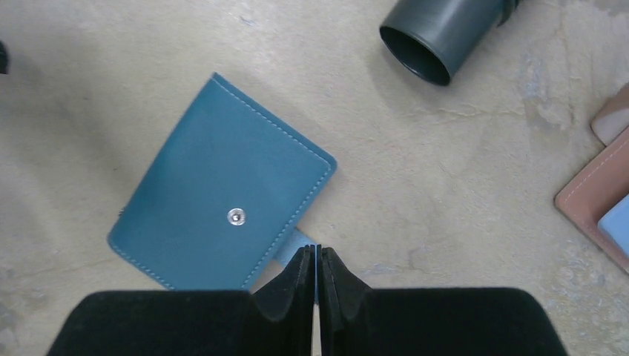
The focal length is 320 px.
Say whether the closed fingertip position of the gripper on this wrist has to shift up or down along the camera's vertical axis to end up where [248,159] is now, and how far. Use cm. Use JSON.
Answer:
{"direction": "up", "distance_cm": 4.7}

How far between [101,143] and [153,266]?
0.074 meters

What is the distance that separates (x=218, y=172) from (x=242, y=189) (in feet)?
0.048

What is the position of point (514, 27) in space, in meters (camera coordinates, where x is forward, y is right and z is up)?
(0.166, 0.101, 0.080)

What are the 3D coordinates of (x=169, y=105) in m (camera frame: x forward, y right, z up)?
(0.172, -0.081, 0.041)

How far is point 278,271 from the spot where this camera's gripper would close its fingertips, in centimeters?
4.7

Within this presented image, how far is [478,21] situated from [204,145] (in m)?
0.131

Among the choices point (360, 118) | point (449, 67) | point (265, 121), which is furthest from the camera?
point (360, 118)

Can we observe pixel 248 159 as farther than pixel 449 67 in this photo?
Yes

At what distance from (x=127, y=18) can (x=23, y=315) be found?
0.600 ft

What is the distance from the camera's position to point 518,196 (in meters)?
0.179

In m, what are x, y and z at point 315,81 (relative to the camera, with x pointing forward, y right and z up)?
(0.170, -0.002, 0.052)

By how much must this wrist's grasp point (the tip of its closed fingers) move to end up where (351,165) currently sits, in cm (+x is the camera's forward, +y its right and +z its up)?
(3.0, 2.0, 4.5)

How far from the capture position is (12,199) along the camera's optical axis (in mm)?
179

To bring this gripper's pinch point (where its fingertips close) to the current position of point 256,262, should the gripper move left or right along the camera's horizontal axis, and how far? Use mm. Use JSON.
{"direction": "left", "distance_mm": 30}

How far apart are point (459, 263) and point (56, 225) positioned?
0.231 meters

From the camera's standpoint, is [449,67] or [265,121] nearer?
[449,67]

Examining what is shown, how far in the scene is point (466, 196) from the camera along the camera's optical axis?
0.587ft

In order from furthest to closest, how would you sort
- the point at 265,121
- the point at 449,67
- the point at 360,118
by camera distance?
the point at 360,118 > the point at 265,121 > the point at 449,67

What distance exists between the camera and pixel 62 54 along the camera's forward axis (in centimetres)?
16.8

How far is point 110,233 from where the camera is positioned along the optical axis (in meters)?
0.164

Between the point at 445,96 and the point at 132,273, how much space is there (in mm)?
202

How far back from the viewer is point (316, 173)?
0.155 m

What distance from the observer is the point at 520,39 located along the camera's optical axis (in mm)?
167

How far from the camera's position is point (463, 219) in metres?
0.181

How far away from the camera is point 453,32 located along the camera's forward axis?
12.8 cm

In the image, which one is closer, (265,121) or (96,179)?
(265,121)
